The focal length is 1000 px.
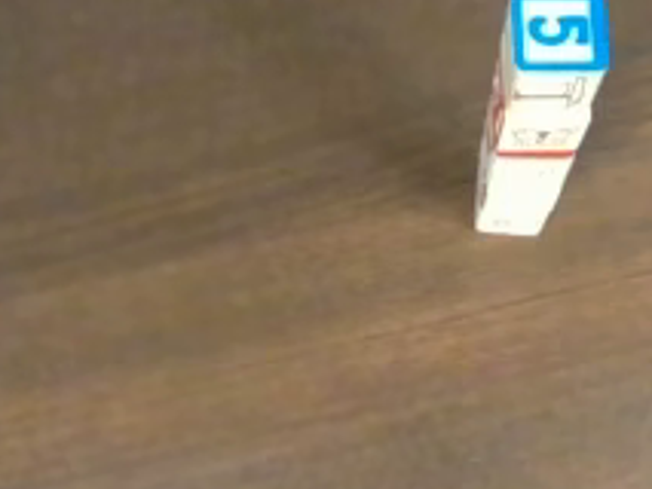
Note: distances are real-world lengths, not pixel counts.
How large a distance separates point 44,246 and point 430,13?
21.1cm

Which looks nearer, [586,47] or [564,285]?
[586,47]

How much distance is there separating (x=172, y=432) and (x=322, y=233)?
11.0 centimetres

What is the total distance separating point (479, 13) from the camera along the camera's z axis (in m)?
0.49

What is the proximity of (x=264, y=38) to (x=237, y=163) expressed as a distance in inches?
2.58

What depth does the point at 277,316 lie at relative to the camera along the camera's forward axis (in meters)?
0.45

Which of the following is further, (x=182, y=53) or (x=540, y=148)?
(x=182, y=53)

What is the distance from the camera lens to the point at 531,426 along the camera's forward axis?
42.7 centimetres

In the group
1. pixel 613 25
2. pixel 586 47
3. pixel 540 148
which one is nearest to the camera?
pixel 586 47

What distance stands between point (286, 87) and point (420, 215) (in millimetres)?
90

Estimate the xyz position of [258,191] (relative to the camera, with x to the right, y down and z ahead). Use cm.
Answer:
(-2.9, -2.4, 46.9)

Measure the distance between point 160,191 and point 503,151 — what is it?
0.18 m

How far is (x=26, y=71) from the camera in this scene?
0.50 metres

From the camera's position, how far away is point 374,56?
1.597 feet

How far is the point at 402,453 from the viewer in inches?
16.81

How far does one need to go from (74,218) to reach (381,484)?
0.18 metres

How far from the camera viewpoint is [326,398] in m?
0.44

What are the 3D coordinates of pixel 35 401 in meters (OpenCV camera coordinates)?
(-0.124, 0.069, 0.446)

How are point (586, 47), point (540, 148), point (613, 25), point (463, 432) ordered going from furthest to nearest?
point (613, 25) > point (463, 432) > point (540, 148) > point (586, 47)

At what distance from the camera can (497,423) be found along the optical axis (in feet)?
1.41

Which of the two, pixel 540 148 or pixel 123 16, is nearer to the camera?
pixel 540 148

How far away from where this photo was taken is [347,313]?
0.45 m

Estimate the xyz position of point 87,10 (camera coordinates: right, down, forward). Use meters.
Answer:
(-0.111, -0.110, 0.504)
